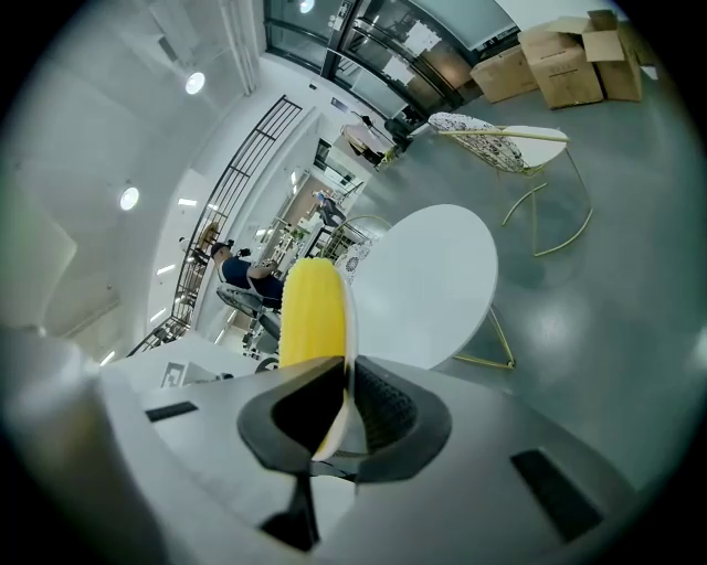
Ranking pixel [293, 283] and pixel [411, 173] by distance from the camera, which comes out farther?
pixel [411, 173]
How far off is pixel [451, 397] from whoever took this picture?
around 0.2ft
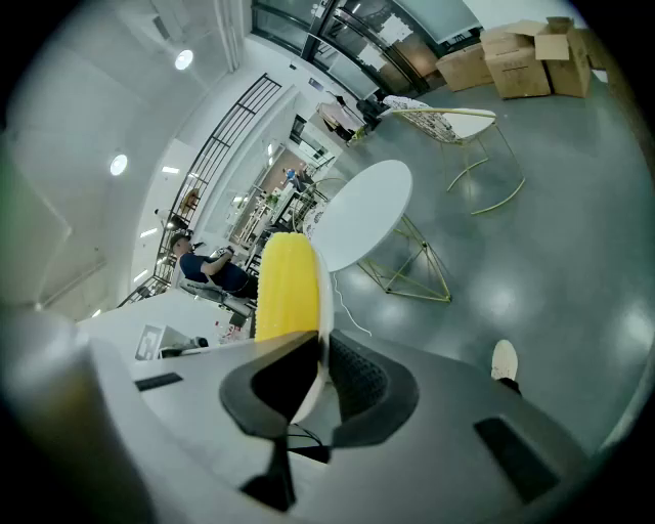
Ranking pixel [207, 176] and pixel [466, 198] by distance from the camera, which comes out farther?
pixel [207, 176]
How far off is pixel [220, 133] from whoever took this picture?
around 10.5ft
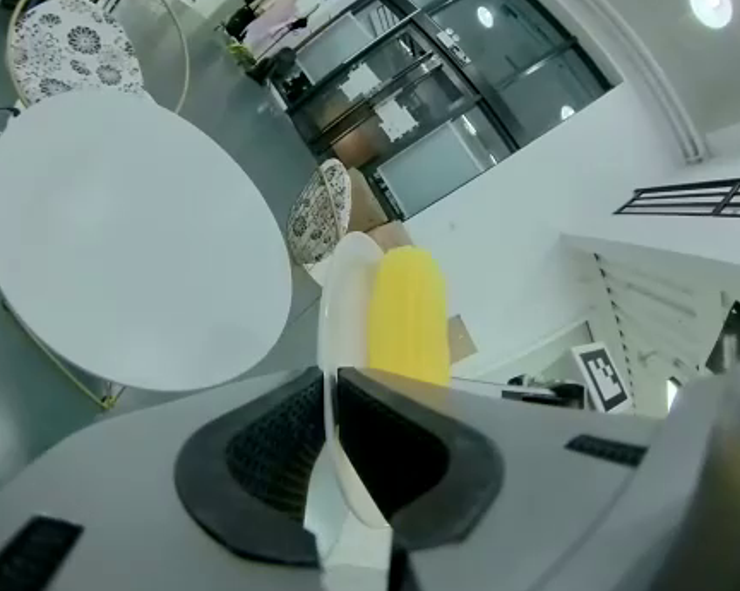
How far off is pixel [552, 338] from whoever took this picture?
around 11.0ft
